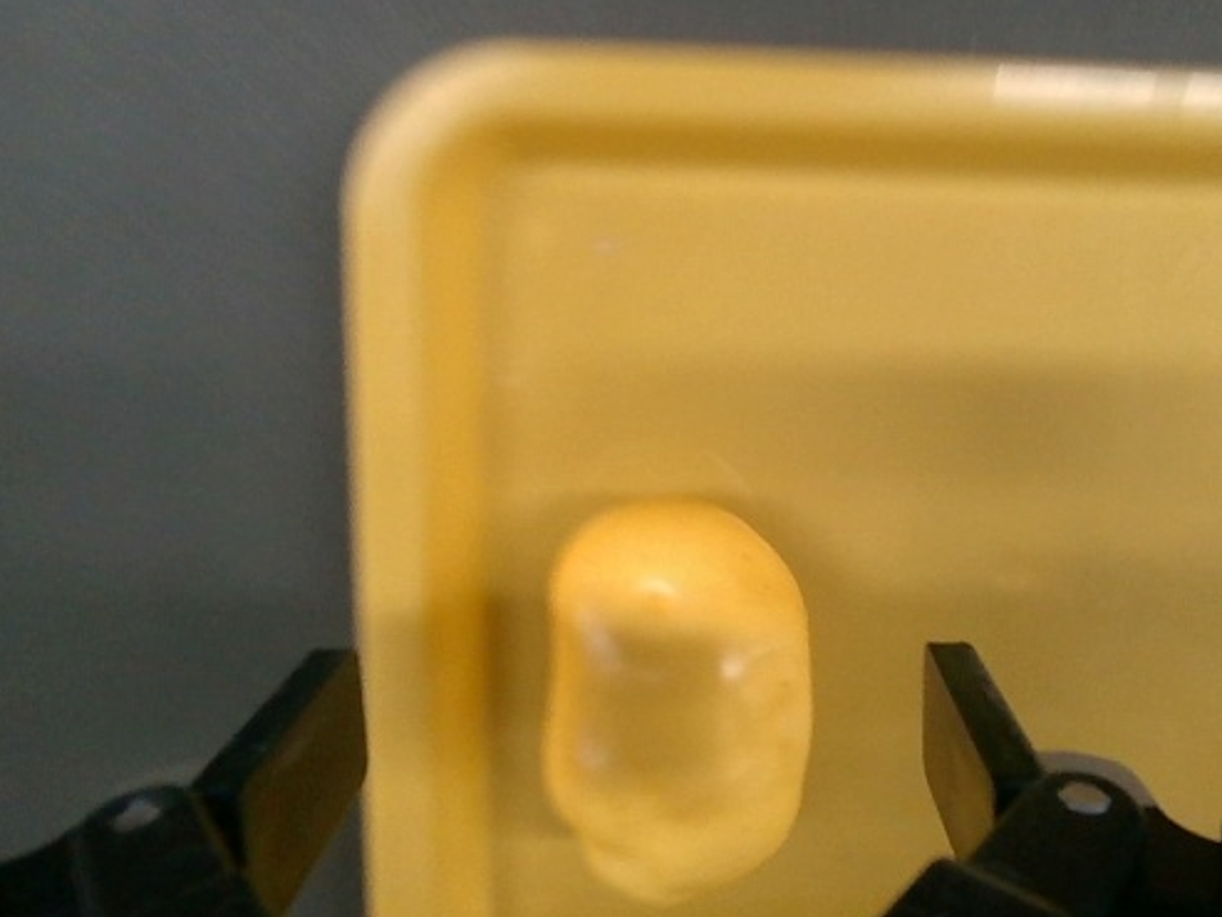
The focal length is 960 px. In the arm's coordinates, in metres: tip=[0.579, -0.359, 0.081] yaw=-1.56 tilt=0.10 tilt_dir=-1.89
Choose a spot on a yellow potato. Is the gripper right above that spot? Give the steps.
Yellow potato: at (672, 719)
Spot straight below the gripper: (638, 604)
Error right in the image ~ 0.006 m
Error up in the image ~ -0.025 m
Image right, in the arm's axes = (cos(yaw), sin(yaw)) = (cos(-1.56), sin(-1.56)) = (0.011, -1.000)
Image up, in the arm's axes = (-sin(yaw), cos(yaw)) = (1.000, 0.011)
Move = error right * image right + error up * image up = 0.006 * (0.011, -1.000) + (-0.025) * (1.000, 0.011) = (-0.025, -0.006) m
Goal = tip + move = (0.579, -0.359) + (-0.025, -0.006) = (0.554, -0.365) m
Length of the move = sqrt((-0.025)**2 + (-0.006)**2) = 0.026 m
Lined up (within 0.02 m)? 0.026 >= 0.02, so no
